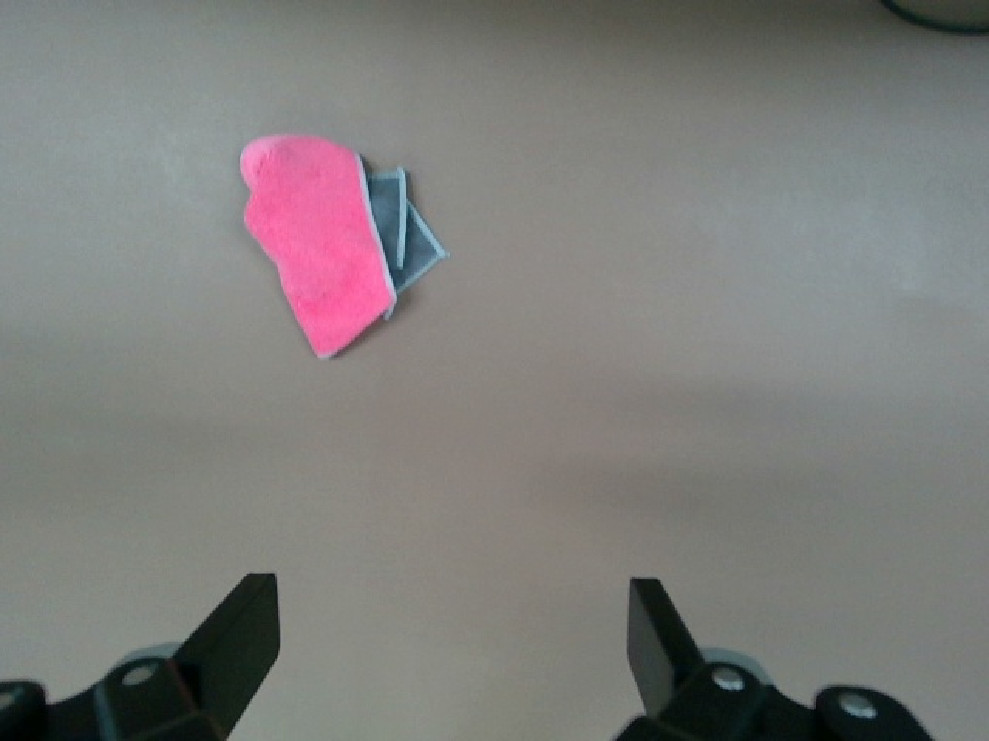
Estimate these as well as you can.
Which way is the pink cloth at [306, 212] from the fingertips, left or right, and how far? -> 144 mm left
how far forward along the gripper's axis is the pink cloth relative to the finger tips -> 350 mm
